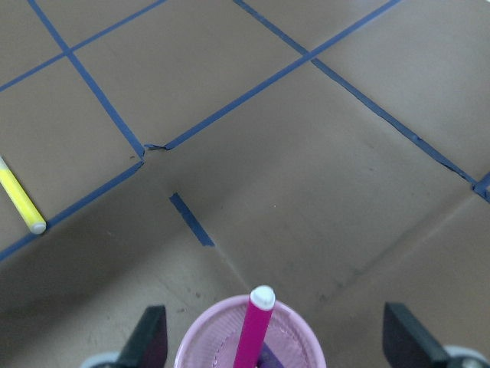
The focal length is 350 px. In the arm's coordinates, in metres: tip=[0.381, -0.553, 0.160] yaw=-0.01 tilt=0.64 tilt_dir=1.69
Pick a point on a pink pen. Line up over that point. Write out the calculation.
Pink pen: pixel (256, 326)
Spot straight below the gripper: (279, 341)
Gap right in the image: about -0.012 m
Gap up in the image: about 0.005 m
Image right, in the arm's axes = (cos(yaw), sin(yaw)) = (cos(-0.01), sin(-0.01)) = (1.000, -0.010)
Image up, in the arm's axes = (-sin(yaw), cos(yaw)) = (0.010, 1.000)
Move = gap right * image right + gap up * image up = -0.012 * (1.000, -0.010) + 0.005 * (0.010, 1.000) = (-0.012, 0.005) m
New position = tip + move = (0.381, -0.553) + (-0.012, 0.005) = (0.369, -0.548) m
Distance to move = sqrt((-0.012)^2 + 0.005^2) = 0.013 m
Lined up to begin with (within 0.02 m)? 0.013 < 0.02, so yes
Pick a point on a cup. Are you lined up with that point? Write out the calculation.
Cup: pixel (207, 337)
Spot straight below the gripper: (279, 341)
Gap right in the image: about -0.047 m
Gap up in the image: about 0.003 m
Image right, in the arm's axes = (cos(yaw), sin(yaw)) = (cos(-0.01), sin(-0.01)) = (1.000, -0.010)
Image up, in the arm's axes = (-sin(yaw), cos(yaw)) = (0.010, 1.000)
Move = gap right * image right + gap up * image up = -0.047 * (1.000, -0.010) + 0.003 * (0.010, 1.000) = (-0.047, 0.003) m
New position = tip + move = (0.381, -0.553) + (-0.047, 0.003) = (0.334, -0.550) m
Distance to move = sqrt((-0.047)^2 + 0.003^2) = 0.047 m
Lined up (within 0.02 m)? 0.047 >= 0.02, so no
